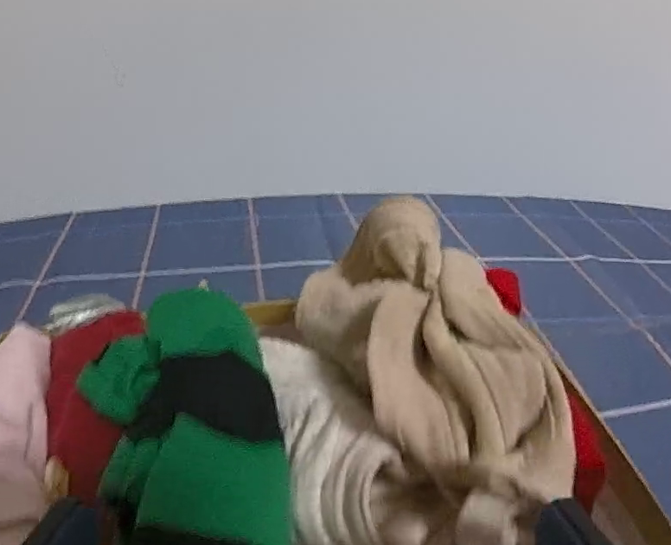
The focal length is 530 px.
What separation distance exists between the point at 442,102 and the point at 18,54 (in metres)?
0.390

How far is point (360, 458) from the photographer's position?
0.163 metres

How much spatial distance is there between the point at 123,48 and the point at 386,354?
1.254 feet

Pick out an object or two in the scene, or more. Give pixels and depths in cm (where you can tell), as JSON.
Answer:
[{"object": "red roll", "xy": [585, 445]}, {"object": "cream knit", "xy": [339, 463], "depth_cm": 16.6}, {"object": "shallow wooden drawer", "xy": [646, 506], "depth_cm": 19.0}]

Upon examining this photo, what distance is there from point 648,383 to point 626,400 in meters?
0.029

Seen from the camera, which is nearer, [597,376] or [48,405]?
[48,405]

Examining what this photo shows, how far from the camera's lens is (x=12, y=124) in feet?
1.384

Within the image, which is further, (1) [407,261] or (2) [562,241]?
(2) [562,241]

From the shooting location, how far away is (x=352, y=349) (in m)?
0.199

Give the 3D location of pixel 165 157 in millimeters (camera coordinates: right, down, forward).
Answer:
(-156, -110, 470)

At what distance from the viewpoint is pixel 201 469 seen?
0.154 m

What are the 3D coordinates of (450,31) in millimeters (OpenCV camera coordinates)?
(103, -220, 439)

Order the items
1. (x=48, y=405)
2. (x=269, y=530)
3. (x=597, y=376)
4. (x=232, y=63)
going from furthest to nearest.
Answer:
(x=232, y=63)
(x=597, y=376)
(x=48, y=405)
(x=269, y=530)

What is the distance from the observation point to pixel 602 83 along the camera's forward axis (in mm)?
472

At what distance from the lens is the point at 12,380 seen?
0.662 ft

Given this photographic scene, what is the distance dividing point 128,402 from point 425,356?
0.109 meters

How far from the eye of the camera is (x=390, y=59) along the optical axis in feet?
1.469

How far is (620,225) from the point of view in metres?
0.505
